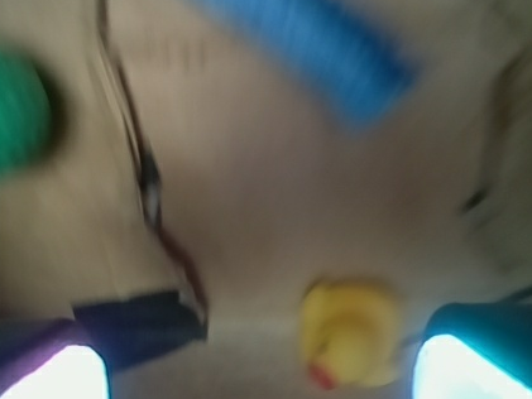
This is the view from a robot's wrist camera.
I'm curious how wide the duck @ (350, 333) is. 0.036 m
how far away is the duck @ (350, 333) from the camera in this shot 0.149 m
